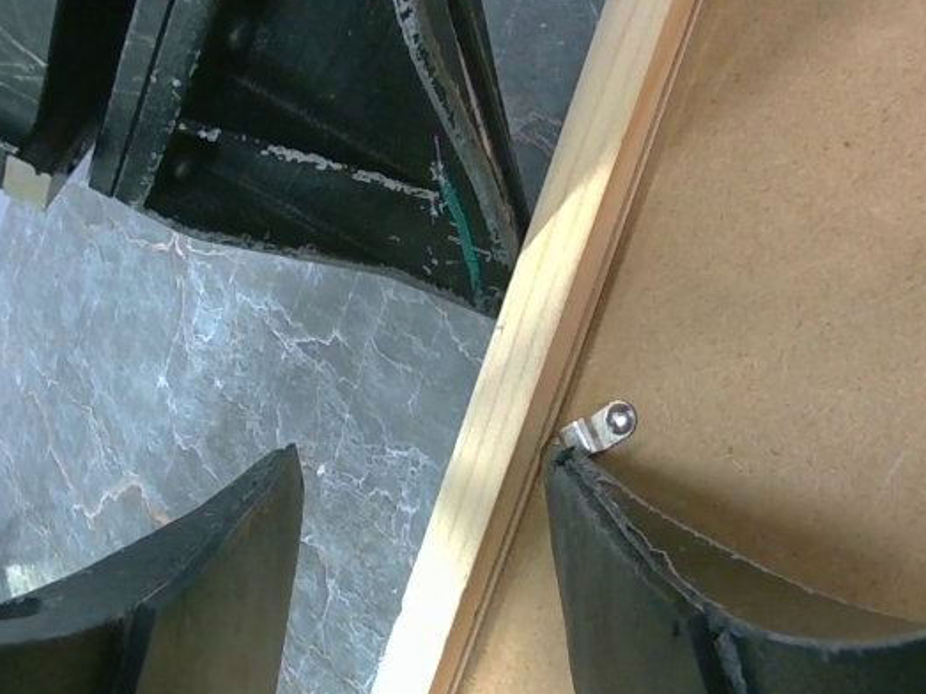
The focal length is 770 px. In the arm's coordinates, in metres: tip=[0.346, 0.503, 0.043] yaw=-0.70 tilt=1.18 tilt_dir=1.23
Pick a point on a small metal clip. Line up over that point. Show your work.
Small metal clip: pixel (594, 432)
Where the gripper would land: (474, 466)
Error right in the image ≈ 0.025 m
Error up in the image ≈ 0.006 m
Image right, in the arm's axes = (cos(yaw), sin(yaw)) = (cos(-0.70), sin(-0.70)) = (0.765, -0.644)
Image up, in the arm's axes = (-sin(yaw), cos(yaw)) = (0.644, 0.765)
Move = error right · image right + error up · image up = 0.025 · (0.765, -0.644) + 0.006 · (0.644, 0.765) = (0.023, -0.012) m
Target = tip + move = (0.346, 0.503) + (0.023, -0.012) = (0.369, 0.491) m
Distance to move = √(0.023² + (-0.012)²) = 0.026 m
Already lined up (within 0.02 m)? 0.026 ≥ 0.02, so no
